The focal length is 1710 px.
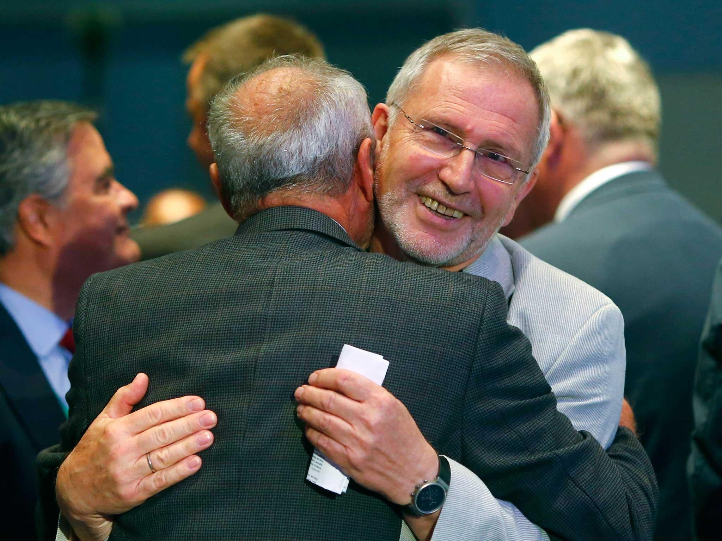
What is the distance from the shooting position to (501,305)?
10.9 ft

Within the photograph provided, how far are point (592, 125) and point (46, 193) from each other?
211 centimetres

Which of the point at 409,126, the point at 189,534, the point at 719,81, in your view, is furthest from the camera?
the point at 719,81

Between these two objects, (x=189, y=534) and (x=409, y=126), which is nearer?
(x=189, y=534)

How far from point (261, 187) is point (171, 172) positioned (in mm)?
11399

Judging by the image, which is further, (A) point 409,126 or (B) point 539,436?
(A) point 409,126

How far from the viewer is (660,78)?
1028cm

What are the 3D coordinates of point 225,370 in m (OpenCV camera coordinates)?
(-0.25, 0.19, 3.22)

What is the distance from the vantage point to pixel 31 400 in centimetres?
514

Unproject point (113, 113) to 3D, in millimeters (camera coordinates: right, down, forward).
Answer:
(-2164, -1375, 15000)

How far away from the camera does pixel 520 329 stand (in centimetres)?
374

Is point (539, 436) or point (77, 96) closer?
point (539, 436)

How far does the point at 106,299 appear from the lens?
3527 millimetres

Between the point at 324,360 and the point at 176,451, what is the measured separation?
12.6 inches

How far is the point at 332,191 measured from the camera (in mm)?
3633

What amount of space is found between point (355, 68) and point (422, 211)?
97 centimetres

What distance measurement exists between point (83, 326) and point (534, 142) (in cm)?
138

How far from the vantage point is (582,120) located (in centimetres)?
662

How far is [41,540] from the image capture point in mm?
4035

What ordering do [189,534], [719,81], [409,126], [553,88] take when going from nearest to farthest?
[189,534], [409,126], [553,88], [719,81]

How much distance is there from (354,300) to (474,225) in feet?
3.48

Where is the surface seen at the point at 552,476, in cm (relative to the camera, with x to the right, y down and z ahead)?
(36, 39, 324)

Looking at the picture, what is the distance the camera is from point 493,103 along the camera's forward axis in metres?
4.16
